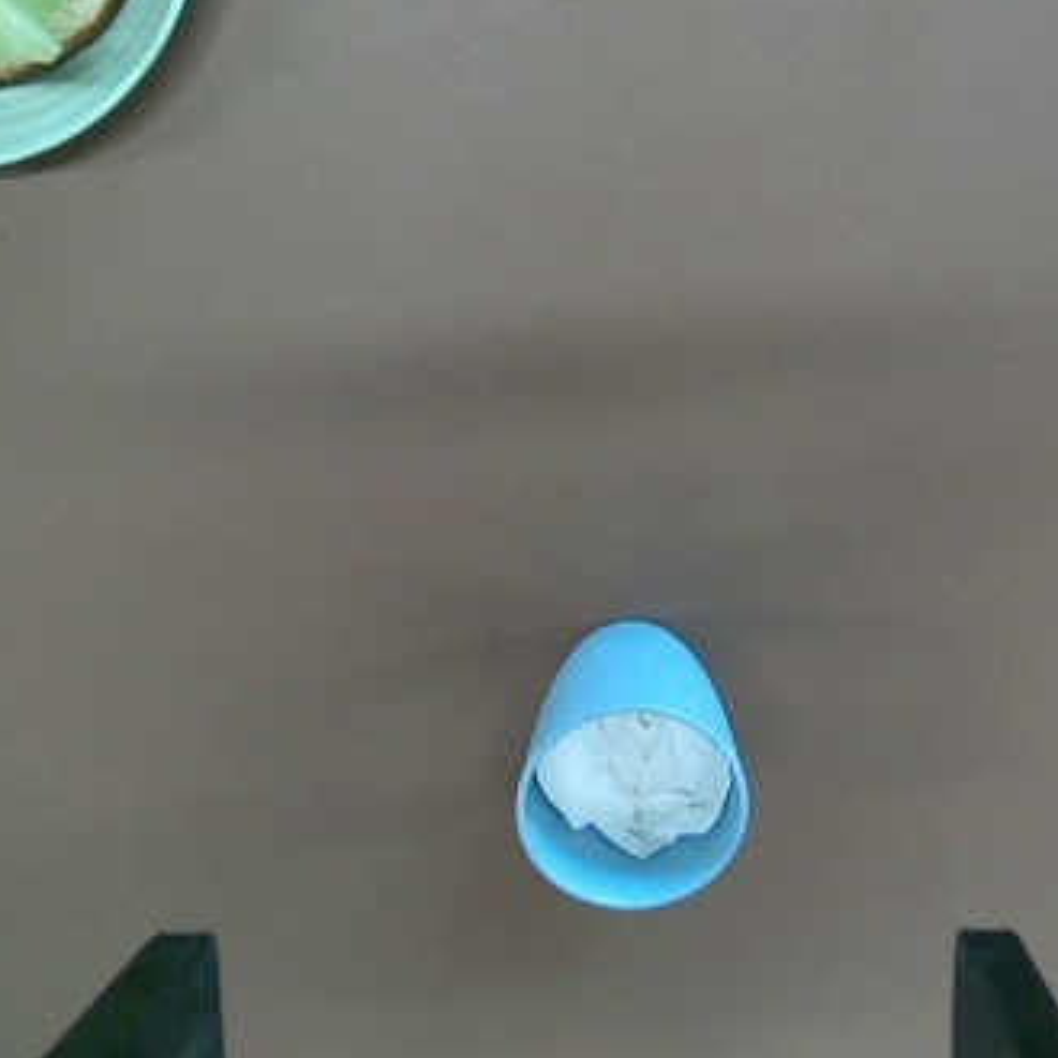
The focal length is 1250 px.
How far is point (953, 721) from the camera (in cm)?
53.0
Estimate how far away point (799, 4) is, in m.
0.446
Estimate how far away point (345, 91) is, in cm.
44.9
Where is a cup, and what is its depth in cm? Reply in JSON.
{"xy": [628, 667], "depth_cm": 44.9}
